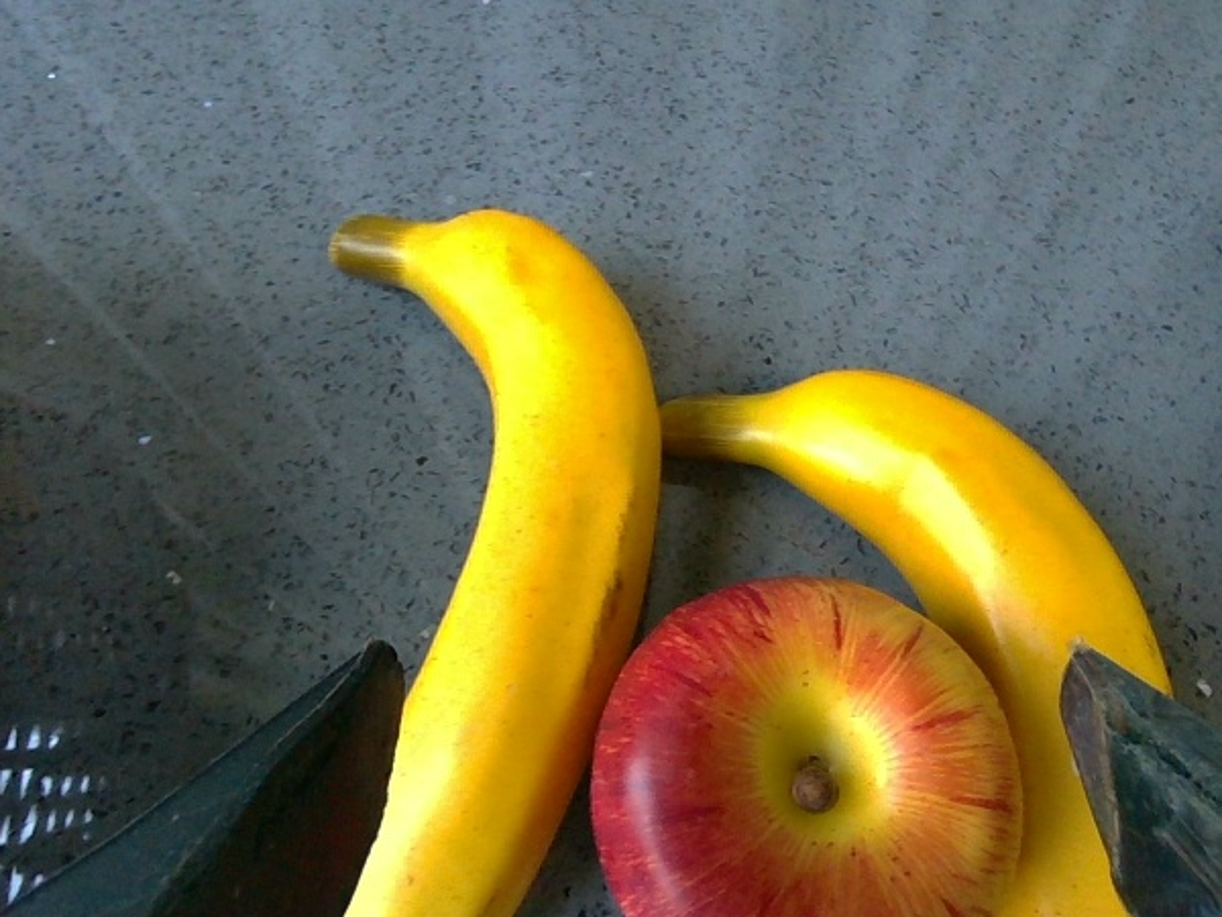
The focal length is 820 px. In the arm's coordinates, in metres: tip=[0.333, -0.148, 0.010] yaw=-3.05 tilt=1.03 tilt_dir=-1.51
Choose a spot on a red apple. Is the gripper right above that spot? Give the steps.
Red apple: at (809, 779)
Where the gripper would land: (693, 724)
Gap right in the image: about 0.018 m
Gap up in the image: about -0.008 m
Image right, in the arm's axes = (cos(yaw), sin(yaw)) = (cos(-3.05), sin(-3.05)) = (-0.996, -0.091)
Image up, in the arm's axes = (-sin(yaw), cos(yaw)) = (0.091, -0.996)
Move = gap right * image right + gap up * image up = 0.018 * (-0.996, -0.091) + (-0.008) * (0.091, -0.996) = (-0.019, 0.006) m
New position = tip + move = (0.333, -0.148) + (-0.019, 0.006) = (0.314, -0.142) m
Distance to move = sqrt((-0.019)^2 + 0.006^2) = 0.01992 m
Lined up (within 0.02 m)? 0.01992 < 0.02, so yes
